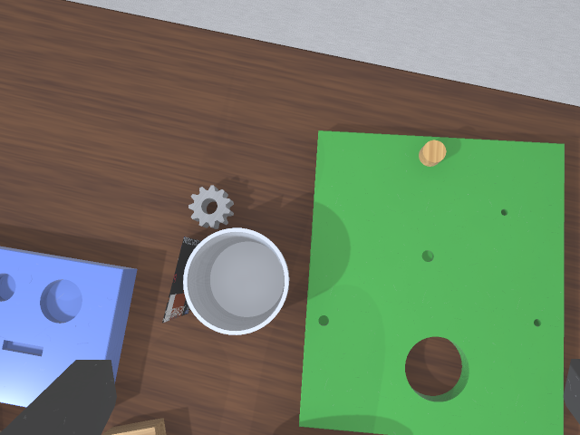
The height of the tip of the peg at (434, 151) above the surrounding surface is 1.2 cm.
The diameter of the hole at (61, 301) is 3.0 cm.
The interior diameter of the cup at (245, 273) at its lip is 6.1 cm.
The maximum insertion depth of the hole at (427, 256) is 0.4 cm.
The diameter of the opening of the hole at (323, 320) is 0.7 cm.
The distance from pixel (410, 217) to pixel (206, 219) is 14.6 cm.
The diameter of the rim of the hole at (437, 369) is 4.3 cm.
